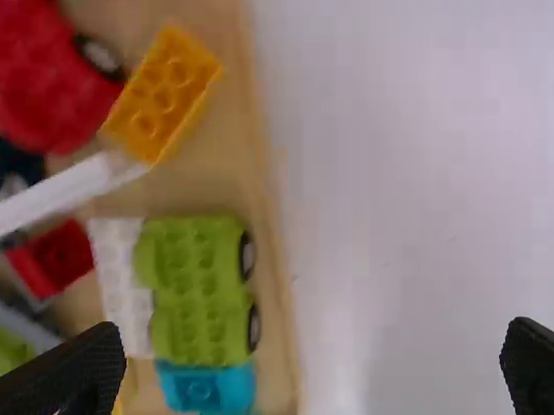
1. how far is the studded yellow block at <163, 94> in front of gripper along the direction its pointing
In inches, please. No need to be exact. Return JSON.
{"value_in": 5}
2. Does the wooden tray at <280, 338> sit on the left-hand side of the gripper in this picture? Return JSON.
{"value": true}
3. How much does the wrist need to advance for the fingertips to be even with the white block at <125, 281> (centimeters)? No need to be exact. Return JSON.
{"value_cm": 12}
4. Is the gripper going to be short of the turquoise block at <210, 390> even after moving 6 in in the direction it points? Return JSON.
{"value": false}
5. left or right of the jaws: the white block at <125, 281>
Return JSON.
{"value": "left"}
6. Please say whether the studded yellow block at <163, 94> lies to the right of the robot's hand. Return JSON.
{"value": false}
